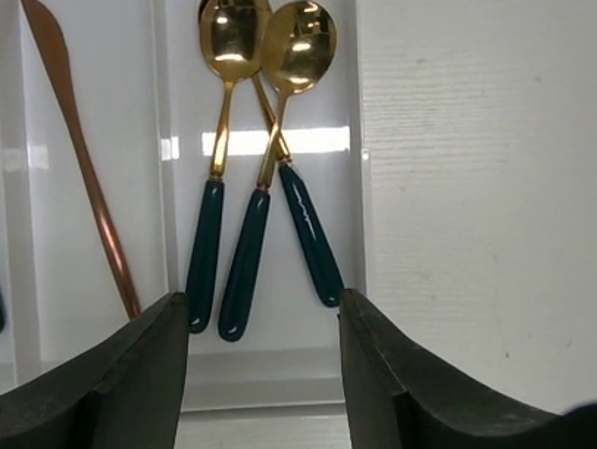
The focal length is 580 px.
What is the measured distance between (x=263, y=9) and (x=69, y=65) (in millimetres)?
111

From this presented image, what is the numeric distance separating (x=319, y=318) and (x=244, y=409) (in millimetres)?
65

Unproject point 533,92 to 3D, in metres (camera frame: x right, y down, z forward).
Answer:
(0.133, -0.075, 0.333)

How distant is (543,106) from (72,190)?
0.882ft

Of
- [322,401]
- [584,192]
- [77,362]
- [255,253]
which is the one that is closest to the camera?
[77,362]

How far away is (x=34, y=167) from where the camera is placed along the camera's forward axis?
0.315 m

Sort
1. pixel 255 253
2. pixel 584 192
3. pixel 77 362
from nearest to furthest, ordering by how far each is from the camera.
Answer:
pixel 77 362
pixel 255 253
pixel 584 192

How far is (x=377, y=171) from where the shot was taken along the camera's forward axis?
330 millimetres

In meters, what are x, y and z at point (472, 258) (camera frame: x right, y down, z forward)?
(0.100, 0.019, 0.335)

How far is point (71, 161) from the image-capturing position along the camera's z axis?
1.037 feet

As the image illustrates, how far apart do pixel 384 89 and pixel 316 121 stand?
0.141 feet

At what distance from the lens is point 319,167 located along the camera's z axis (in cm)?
32.3

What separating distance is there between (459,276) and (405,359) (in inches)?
9.86

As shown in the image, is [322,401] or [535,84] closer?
[322,401]

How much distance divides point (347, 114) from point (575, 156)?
135 millimetres

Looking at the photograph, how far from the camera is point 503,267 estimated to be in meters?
0.337

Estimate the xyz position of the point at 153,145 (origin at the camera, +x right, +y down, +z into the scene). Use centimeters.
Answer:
(-8.0, -4.4, 31.9)

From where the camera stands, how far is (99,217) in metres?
0.315

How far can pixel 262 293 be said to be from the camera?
0.325m

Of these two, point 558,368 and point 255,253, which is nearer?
point 255,253

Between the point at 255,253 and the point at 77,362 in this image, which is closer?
the point at 77,362

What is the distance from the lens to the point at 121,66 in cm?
31.6

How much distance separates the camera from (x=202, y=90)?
31.8cm
